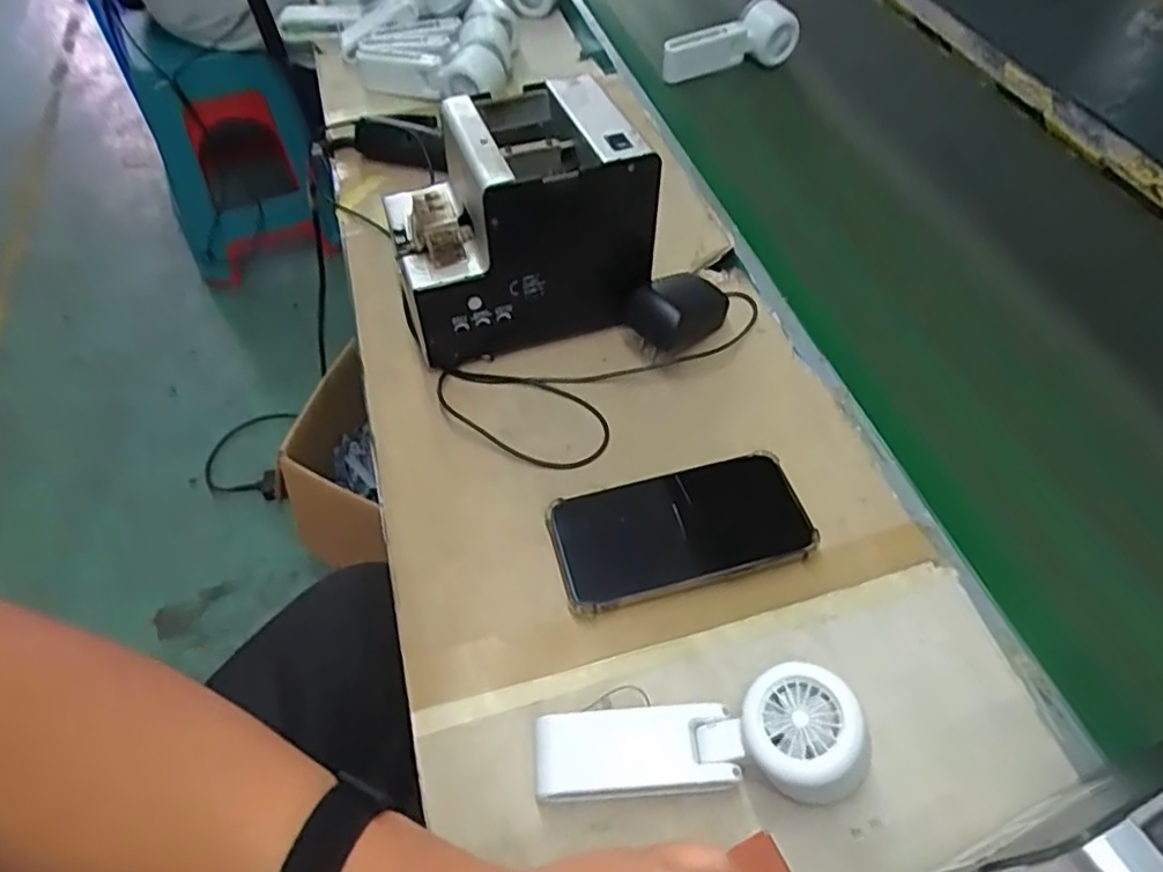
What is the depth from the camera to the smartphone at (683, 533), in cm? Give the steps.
Edge pixels: (557, 561), (798, 498)
Actual size across the line of sight ≈ 15.9 cm
Apparent size = √((798 - 557)² + (561 - 498)²) = 249 px
Focal length ≈ 720 px
Distance = focal length × actual size / apparent size = 720 × 15.9 / 249 = 46.0 cm
